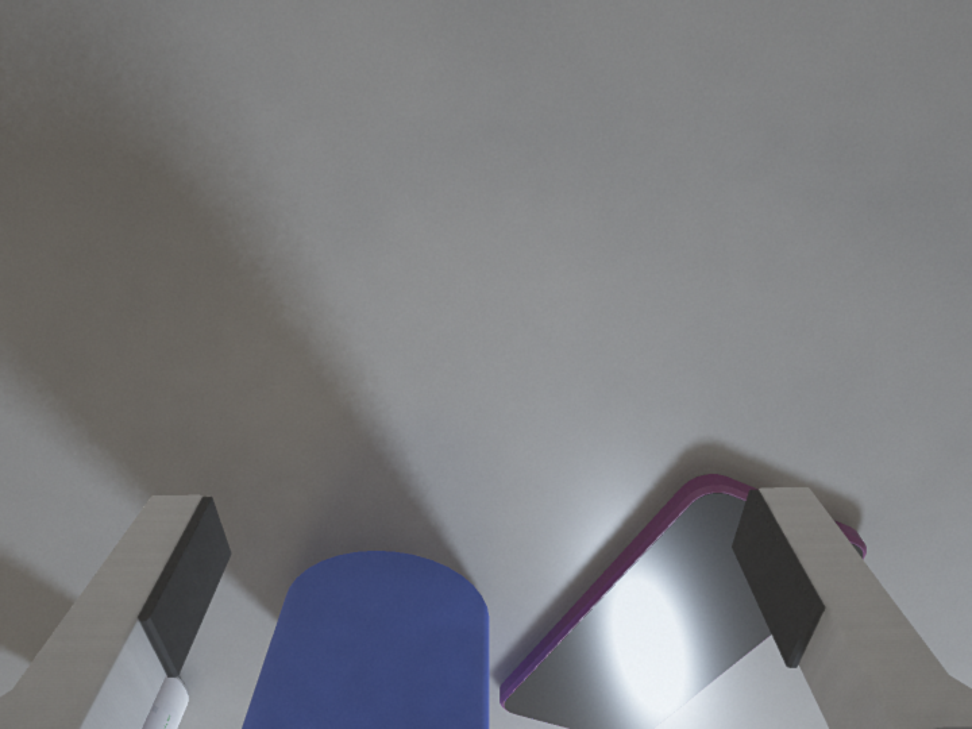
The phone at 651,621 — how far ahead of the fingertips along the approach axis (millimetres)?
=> approximately 62 millimetres
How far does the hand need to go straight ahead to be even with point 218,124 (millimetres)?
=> approximately 71 millimetres
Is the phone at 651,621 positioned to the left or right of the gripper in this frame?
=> right
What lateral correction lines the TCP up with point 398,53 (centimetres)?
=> left 1.7 centimetres
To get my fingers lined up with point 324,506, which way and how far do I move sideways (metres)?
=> left 0.054 metres
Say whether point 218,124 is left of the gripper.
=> yes
